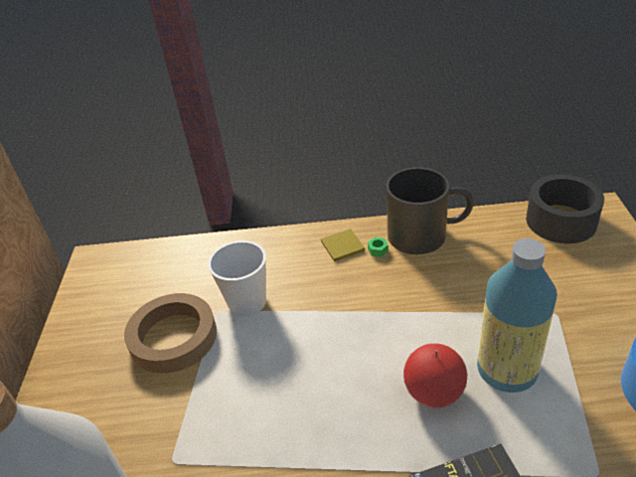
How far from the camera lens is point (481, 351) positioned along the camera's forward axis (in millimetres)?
659

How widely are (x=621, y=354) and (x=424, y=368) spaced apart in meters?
0.245

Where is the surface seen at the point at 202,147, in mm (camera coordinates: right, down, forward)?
(-361, -285, 1921)

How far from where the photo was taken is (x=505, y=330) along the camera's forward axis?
60.2 cm

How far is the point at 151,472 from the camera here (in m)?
0.632

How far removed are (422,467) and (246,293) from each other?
0.289m

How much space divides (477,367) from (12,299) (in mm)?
595

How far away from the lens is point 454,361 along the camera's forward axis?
62.8cm

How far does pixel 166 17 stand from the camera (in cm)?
165.4

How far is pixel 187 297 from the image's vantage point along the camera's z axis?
784mm

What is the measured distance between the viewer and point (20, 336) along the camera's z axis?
0.818m

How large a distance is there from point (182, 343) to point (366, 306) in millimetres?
234

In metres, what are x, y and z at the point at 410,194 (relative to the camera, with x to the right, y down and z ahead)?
(0.134, -0.064, 0.874)

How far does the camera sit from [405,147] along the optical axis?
2.392 meters
